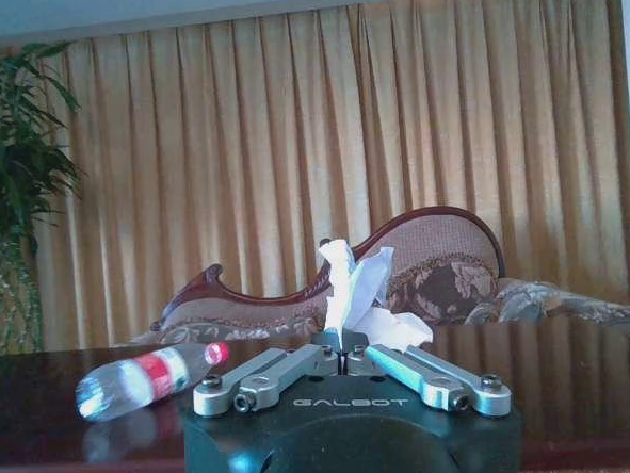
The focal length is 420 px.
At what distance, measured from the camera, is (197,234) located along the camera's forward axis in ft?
8.496

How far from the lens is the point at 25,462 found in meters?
0.419

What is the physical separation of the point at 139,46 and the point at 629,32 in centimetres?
267.9

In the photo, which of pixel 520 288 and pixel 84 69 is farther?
pixel 84 69

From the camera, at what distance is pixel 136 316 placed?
2.626 m

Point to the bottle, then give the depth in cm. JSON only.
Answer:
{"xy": [139, 381], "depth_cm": 50.8}

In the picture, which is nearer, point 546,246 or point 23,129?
point 23,129

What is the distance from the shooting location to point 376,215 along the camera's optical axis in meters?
2.509

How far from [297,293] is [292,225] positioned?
2.067ft

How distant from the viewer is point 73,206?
103.96 inches

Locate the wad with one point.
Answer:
(355, 291)

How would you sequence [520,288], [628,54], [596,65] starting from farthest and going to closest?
[596,65] > [628,54] > [520,288]

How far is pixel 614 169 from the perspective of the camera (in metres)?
2.414

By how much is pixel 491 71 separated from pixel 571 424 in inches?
99.39

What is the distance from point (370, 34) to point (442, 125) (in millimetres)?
701

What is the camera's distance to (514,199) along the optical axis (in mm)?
2481

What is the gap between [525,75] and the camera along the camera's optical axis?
2.474 meters

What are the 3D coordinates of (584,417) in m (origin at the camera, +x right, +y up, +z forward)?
(0.271, -0.182, 0.411)

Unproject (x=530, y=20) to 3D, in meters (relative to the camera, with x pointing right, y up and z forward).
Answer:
(1.278, 1.282, 2.472)
